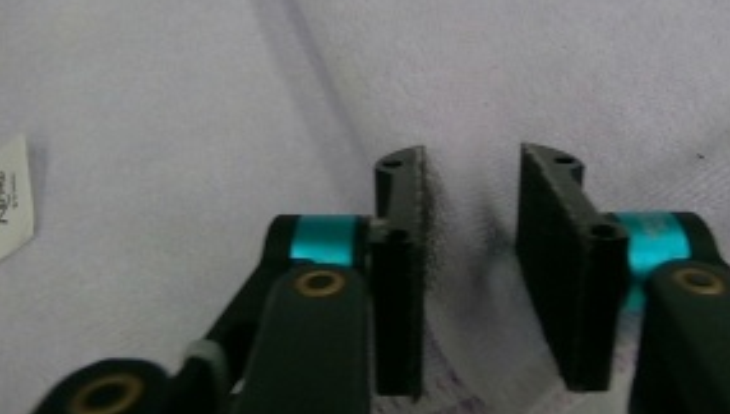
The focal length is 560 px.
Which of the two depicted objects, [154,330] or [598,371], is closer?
[598,371]

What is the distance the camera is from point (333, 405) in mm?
53

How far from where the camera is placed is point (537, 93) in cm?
12.9

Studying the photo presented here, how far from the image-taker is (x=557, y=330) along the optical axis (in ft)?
0.264

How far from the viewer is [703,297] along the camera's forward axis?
6.3 centimetres

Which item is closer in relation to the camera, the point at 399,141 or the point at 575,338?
the point at 575,338

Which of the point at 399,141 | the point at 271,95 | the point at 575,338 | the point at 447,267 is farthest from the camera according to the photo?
the point at 271,95

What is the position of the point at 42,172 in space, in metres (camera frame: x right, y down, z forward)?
(-0.079, -0.009, 0.143)

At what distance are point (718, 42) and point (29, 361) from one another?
170 mm

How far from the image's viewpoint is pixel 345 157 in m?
0.130

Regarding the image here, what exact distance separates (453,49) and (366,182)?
4.8 cm

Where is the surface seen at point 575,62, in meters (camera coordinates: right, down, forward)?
(0.052, -0.035, 0.130)

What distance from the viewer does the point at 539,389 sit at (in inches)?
3.47

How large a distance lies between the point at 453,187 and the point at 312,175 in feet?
0.122

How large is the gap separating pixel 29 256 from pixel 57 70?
54 mm

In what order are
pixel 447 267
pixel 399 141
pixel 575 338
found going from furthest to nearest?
pixel 399 141 → pixel 447 267 → pixel 575 338

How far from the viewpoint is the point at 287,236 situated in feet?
0.271

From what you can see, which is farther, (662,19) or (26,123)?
(26,123)

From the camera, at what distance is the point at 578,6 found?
5.36 inches

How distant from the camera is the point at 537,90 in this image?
0.130 metres

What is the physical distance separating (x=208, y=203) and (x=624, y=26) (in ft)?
0.360

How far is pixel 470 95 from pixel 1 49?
133 millimetres

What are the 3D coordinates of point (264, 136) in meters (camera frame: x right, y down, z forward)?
(-0.024, -0.017, 0.137)
